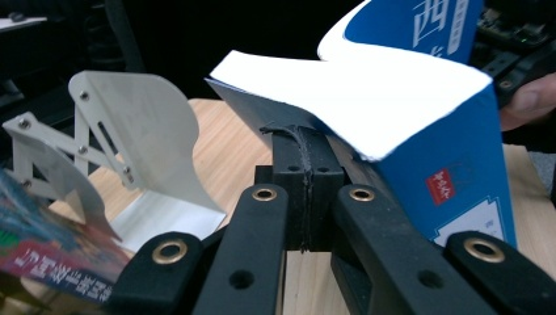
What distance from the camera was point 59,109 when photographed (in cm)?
122.7

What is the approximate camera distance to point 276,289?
48 mm

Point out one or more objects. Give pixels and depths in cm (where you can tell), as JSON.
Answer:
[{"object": "white metal bookend", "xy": [138, 131], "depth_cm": 31.9}, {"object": "colourful cover", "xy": [45, 256], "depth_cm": 15.3}, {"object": "book", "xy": [453, 171]}]

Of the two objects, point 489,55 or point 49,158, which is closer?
point 489,55

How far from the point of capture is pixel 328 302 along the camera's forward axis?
0.25 m

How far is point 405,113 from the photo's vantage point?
9.8 cm

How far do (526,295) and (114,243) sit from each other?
1.179 feet

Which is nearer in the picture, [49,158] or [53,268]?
[53,268]

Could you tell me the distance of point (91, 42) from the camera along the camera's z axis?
172.6cm

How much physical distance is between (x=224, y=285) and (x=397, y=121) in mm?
78

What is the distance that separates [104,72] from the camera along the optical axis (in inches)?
11.20

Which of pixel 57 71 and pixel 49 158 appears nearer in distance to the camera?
pixel 49 158

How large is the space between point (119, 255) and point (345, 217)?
28.7 centimetres

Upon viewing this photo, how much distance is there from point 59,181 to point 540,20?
1.358 ft

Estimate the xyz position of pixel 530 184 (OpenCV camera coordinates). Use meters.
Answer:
(0.303, 0.032, 0.339)

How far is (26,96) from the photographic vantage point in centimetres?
136.8

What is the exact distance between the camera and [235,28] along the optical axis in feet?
3.62

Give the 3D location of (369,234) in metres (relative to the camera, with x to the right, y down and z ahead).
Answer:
(0.020, 0.017, 0.062)
